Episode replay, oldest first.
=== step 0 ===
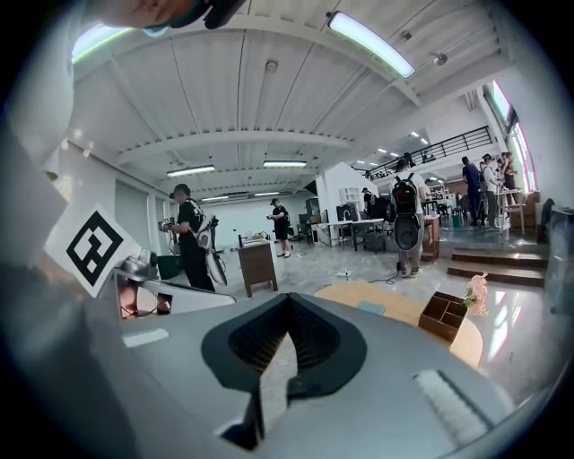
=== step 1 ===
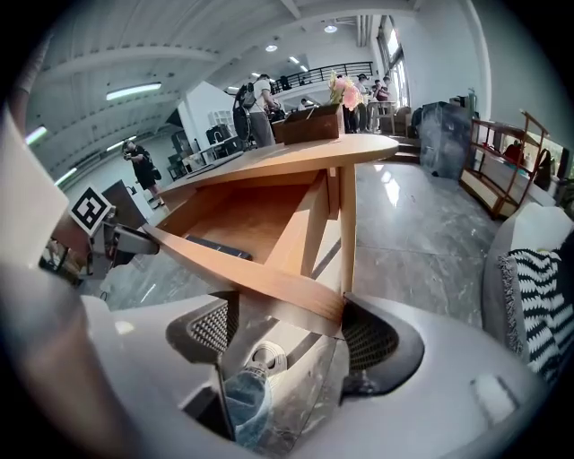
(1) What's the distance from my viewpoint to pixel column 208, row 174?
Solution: I'd estimate 0.29 meters.
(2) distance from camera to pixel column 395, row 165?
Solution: I'd say 1.34 meters.
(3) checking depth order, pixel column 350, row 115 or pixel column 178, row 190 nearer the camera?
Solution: Pixel column 178, row 190, I think.
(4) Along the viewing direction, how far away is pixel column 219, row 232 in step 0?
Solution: Its depth is about 4.48 meters.
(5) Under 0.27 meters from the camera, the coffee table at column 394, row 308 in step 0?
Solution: no
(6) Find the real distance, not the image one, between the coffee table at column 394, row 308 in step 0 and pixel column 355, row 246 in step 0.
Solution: Just about 3.01 meters.
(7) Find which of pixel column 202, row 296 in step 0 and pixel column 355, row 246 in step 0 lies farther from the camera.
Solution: Pixel column 355, row 246 in step 0 lies farther out.
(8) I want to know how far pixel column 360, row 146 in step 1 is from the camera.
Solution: Its depth is about 0.19 meters.
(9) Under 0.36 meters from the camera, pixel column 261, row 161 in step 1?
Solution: yes
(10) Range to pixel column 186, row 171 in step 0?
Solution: About 2.50 meters from the camera.
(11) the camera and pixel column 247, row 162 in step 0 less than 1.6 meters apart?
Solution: no
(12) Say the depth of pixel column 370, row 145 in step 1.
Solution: Roughly 0.18 meters from the viewpoint.
